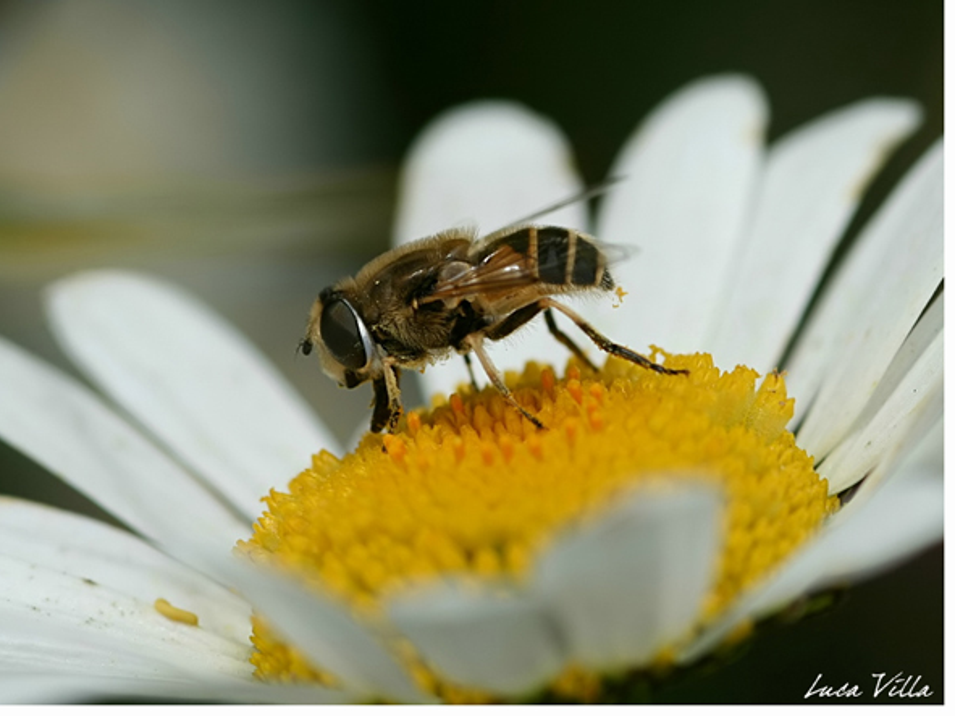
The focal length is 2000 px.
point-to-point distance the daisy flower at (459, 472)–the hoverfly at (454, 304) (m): 0.008
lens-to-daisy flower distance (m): 0.063
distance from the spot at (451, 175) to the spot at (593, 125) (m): 0.013
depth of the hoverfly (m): 0.069
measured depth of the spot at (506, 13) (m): 0.100
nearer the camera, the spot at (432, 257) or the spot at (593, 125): spot at (432, 257)
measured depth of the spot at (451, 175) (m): 0.090
